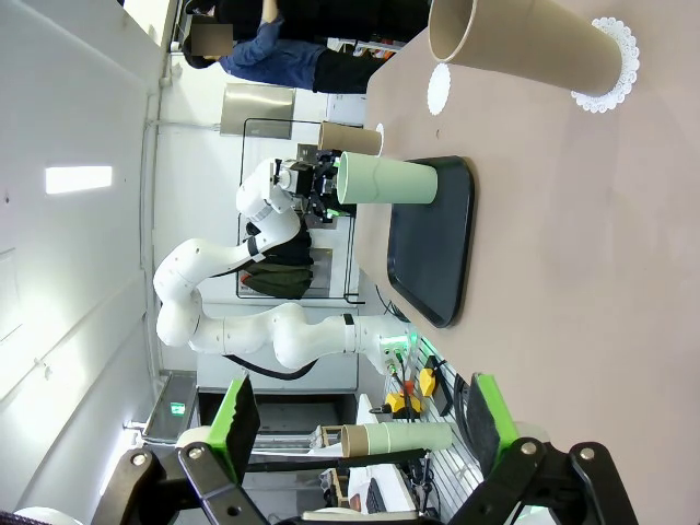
Input: Given the surface at x=142, y=68 and the surface at x=44, y=404, return the one closer to the camera.
Output: The surface at x=44, y=404
Input: How far away does the surface at x=394, y=393 sit from the point where this was shot? [feet] Round it.
Output: 3ft
Input: How far is the surface at x=48, y=418 from me, looking through this camera? [feet] Round it.
Output: 6ft
Input: Is the surface at x=181, y=126 further away from the camera than the surface at x=483, y=194? (Y/N)
Output: Y
Input: What distance is the surface at x=608, y=381 from the camera at? [feet] Round it.
Output: 1ft
Input: Determine the distance from the surface at x=142, y=68 to the surface at x=483, y=194. [feet] Round it.
Output: 12ft
